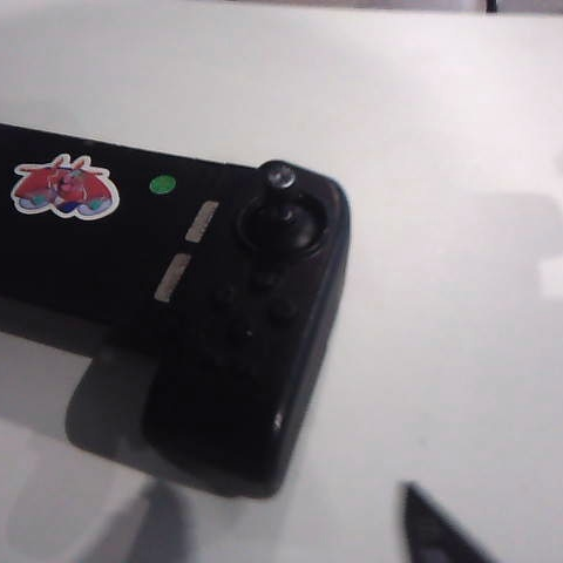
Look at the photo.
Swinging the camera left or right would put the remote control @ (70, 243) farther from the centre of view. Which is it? Right
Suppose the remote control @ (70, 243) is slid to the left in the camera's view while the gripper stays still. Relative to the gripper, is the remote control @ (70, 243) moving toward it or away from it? Away from it
